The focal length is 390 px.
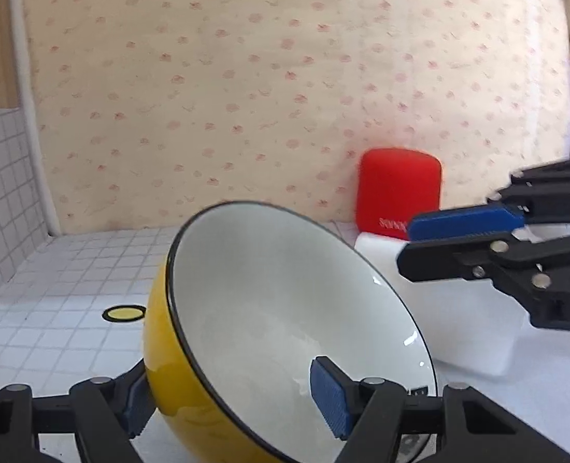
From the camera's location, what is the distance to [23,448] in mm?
51

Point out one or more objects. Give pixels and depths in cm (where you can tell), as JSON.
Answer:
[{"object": "yellow bowl", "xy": [283, 344], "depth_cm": 13.9}, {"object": "white sponge", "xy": [470, 328]}]

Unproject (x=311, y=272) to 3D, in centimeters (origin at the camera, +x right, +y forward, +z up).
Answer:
(1.0, 14.6, -1.5)

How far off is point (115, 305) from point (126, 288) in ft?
0.076

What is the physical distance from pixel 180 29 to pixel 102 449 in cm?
33.1

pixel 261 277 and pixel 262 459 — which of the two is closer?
pixel 262 459

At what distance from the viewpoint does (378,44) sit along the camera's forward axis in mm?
319

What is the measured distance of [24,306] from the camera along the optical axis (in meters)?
0.244

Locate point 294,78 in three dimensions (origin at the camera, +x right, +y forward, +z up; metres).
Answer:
(0.011, 0.331, 0.138)

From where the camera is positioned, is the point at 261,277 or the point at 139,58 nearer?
the point at 261,277

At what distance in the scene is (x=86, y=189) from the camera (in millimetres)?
354

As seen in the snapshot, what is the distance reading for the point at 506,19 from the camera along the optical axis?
0.306m

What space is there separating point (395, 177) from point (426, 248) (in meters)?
0.165

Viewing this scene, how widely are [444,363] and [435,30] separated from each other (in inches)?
11.66

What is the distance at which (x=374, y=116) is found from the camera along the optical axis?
1.150ft

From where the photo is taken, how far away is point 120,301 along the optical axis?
255 mm

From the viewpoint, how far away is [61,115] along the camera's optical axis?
319mm

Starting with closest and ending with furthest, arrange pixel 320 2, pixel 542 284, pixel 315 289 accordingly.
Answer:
pixel 542 284, pixel 315 289, pixel 320 2
